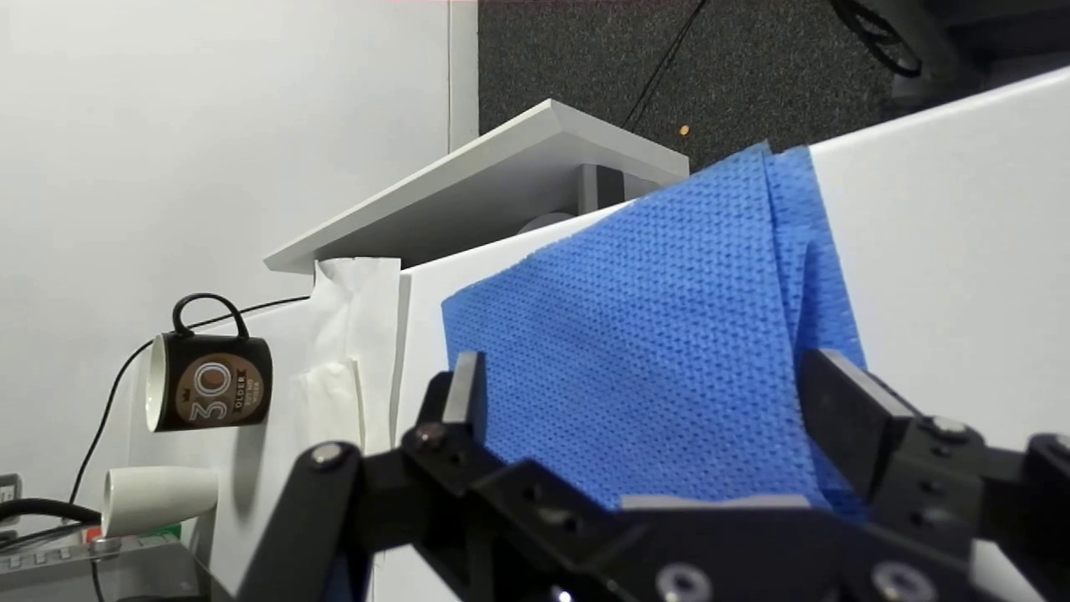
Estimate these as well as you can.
**If this image were a map with north pointing up, which of the white mug at (157, 496) or the black mug at (210, 369) would lie further north?**
the black mug

**Suppose the gripper picks items starting from the bottom of the frame and working up. Which of the white mug at (157, 496) or the black mug at (210, 369) does it pick second?**
the black mug

**If you kept only the pixel columns with index below width / 2, would the white mug at (157, 496) still be visible?**
yes

**Which side edge, left or right, would the white mug at (157, 496) leave the frame through if it took the longest horizontal path out?**
right

**To back away from the black mug at (210, 369), should the gripper move toward the right or left side of the image?**
right

